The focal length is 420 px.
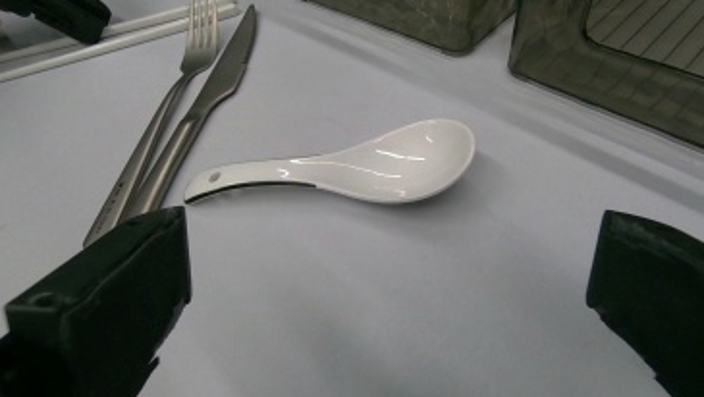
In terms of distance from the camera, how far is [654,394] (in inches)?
4.97

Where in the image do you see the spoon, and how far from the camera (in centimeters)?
(352, 168), 19.4 centimeters

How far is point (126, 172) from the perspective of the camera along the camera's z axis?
0.706 feet

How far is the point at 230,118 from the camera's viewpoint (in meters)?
0.232

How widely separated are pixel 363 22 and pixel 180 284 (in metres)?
0.235

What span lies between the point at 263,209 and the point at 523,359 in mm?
119

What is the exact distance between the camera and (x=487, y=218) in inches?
6.70

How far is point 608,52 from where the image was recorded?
0.578 ft

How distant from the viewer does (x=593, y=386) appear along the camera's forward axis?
0.130 meters

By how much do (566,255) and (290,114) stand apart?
14.9 centimetres

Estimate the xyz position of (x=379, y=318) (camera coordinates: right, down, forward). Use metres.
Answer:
(0.010, 0.043, 0.152)

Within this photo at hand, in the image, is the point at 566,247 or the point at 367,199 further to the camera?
the point at 367,199

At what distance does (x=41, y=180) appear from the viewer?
226 mm

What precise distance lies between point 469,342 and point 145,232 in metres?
0.112

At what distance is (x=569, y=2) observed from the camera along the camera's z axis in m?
0.174

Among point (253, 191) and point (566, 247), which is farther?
point (253, 191)

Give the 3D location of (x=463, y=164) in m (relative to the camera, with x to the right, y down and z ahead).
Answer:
(0.043, -0.013, 0.162)

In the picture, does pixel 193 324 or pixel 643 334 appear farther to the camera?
pixel 193 324
